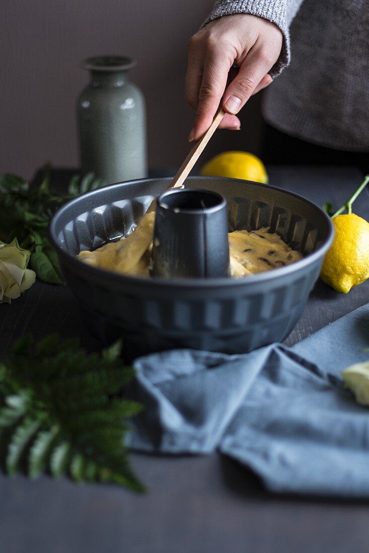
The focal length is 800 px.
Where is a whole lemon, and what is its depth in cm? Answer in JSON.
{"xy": [236, 166], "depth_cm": 102.0}
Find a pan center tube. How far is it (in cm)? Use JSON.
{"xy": [191, 235], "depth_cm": 66.1}
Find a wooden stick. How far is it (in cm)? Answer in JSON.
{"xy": [197, 151], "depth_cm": 76.9}
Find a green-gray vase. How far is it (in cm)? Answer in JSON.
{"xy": [112, 122], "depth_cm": 100.3}
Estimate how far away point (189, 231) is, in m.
0.66
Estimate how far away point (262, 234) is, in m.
0.78
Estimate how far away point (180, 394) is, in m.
0.63
